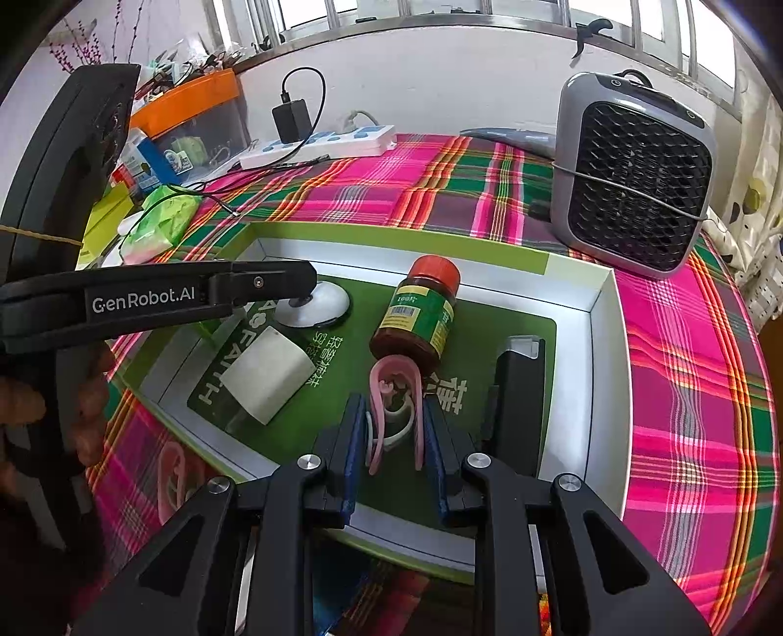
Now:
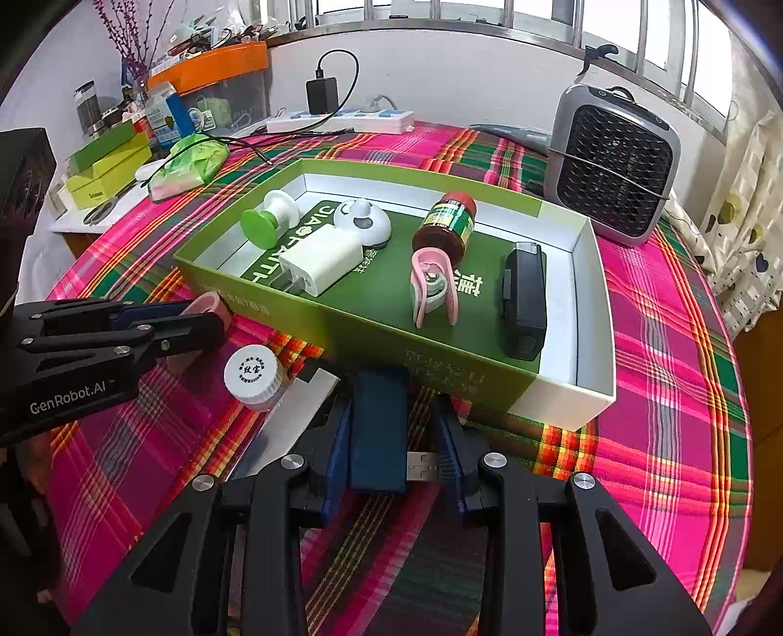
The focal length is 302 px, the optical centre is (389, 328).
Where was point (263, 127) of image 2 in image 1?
[238, 164]
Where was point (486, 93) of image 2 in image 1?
[475, 91]
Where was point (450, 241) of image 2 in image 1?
[417, 349]
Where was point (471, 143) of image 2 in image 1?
[462, 155]
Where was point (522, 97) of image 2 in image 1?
[515, 91]
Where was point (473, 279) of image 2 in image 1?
[455, 385]
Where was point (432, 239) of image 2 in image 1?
[394, 346]
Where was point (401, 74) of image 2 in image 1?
[378, 83]
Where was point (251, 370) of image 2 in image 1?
hidden
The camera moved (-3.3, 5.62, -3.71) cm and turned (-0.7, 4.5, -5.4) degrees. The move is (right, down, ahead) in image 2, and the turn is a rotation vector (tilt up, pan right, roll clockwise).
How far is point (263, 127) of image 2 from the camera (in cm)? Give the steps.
In image 1: (238, 164)
Lens distortion: too large to triangulate
Estimated depth ≈ 45.7 cm
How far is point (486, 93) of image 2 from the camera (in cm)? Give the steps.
In image 1: (475, 91)
Lens distortion: too large to triangulate
Estimated depth ≈ 42.9 cm
